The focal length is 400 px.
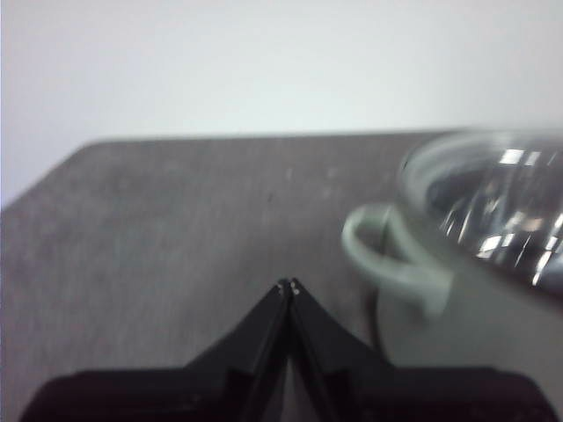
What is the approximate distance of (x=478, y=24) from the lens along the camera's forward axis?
27.49 inches

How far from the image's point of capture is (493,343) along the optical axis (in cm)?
17.4

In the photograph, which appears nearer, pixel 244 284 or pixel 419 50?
pixel 244 284

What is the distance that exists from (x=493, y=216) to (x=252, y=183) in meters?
0.332

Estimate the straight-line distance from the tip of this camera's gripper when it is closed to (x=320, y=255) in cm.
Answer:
27.6

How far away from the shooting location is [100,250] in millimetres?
426

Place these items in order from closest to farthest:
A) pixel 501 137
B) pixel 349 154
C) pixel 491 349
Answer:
pixel 491 349
pixel 501 137
pixel 349 154

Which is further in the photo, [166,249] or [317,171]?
[317,171]

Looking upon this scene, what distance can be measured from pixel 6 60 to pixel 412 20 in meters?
0.708

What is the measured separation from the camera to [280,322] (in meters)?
0.104

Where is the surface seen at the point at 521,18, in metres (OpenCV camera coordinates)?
(0.405, -0.337, 0.695)

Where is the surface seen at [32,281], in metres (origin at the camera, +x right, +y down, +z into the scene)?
(-0.242, 0.067, 0.380)

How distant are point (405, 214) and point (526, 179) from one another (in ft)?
0.512

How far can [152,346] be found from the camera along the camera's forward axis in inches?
12.11

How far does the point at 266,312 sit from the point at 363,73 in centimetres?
69.7

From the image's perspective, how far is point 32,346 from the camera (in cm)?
30.8

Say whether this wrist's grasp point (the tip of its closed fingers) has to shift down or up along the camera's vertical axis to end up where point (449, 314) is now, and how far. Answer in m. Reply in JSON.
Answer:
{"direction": "down", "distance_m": 0.022}

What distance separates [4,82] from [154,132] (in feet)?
0.878

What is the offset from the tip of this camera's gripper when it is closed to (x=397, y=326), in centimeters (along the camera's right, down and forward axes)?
(6.6, 4.3, 11.0)

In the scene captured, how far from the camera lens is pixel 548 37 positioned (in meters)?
0.710

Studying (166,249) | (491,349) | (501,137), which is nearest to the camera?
(491,349)

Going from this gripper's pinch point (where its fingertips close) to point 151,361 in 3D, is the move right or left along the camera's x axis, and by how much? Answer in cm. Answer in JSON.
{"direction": "left", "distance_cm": 10.0}

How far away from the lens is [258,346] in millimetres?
87

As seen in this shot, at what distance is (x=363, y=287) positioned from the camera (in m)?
0.362

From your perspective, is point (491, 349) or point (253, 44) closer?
point (491, 349)

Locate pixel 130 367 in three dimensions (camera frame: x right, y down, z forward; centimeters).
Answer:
(-11.4, 11.3, 29.1)
